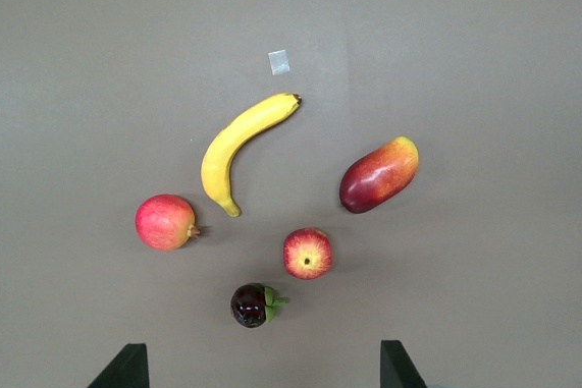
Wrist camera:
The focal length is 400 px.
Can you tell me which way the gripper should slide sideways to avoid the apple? left
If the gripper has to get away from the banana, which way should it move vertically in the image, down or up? down
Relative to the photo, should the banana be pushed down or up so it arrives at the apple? down
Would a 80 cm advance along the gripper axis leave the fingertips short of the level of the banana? no
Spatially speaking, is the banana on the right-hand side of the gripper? no
